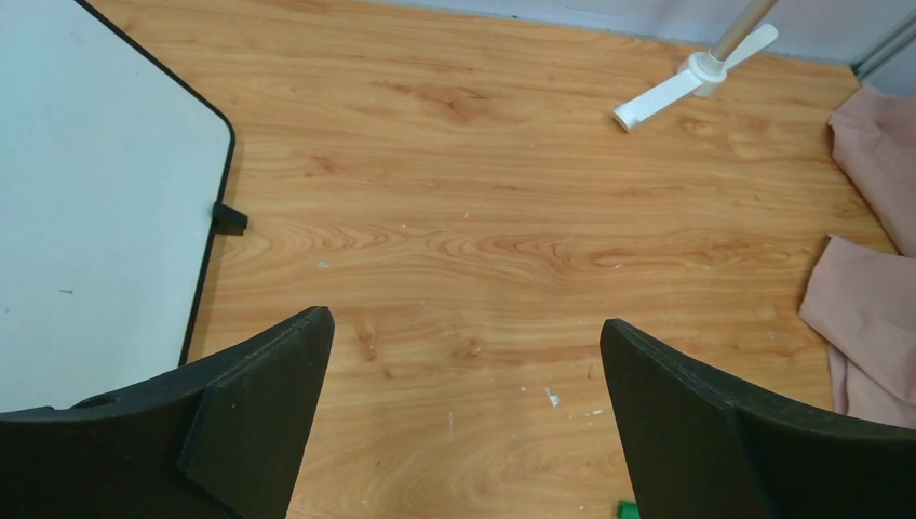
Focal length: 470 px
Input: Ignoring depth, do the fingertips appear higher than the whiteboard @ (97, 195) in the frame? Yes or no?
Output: No.
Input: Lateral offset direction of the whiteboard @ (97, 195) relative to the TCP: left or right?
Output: The whiteboard @ (97, 195)? left.
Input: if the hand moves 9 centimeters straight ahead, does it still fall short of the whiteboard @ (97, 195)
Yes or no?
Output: Yes
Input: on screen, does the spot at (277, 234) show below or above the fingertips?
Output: In the picture, the spot at (277, 234) is above the fingertips.
